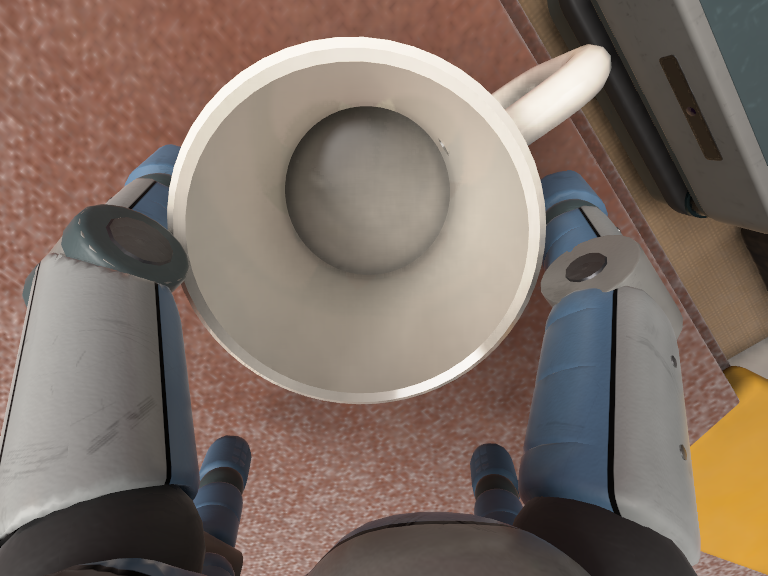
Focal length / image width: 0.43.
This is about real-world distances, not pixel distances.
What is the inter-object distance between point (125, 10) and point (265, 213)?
9.9cm

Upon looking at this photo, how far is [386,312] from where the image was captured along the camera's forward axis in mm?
144

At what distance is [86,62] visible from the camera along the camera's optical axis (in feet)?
0.481

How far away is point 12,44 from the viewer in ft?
0.471

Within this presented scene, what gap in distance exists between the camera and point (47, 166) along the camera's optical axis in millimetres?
162

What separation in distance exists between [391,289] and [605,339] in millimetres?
109

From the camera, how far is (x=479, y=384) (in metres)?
0.217

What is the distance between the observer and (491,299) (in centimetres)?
10.2

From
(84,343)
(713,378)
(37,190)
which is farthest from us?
(713,378)

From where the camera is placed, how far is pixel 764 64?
13.54 inches

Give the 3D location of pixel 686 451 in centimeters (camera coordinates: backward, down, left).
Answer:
(-5.2, 2.4, -4.5)

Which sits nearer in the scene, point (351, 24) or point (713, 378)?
point (351, 24)

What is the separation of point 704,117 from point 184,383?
54.8 cm

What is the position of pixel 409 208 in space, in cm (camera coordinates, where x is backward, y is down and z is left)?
(-16.9, -3.8, -1.2)

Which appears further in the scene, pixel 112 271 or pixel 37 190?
pixel 37 190

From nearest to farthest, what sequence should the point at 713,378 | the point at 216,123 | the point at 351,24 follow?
1. the point at 216,123
2. the point at 351,24
3. the point at 713,378

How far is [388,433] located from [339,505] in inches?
3.10

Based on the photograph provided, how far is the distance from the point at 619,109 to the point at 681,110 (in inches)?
4.08

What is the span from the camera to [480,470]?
16.6cm

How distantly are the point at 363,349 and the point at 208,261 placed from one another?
2.22 inches

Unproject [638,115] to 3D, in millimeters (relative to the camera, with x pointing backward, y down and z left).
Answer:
(-490, -240, -355)

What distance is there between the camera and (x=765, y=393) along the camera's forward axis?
0.224m

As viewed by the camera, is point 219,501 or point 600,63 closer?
point 600,63
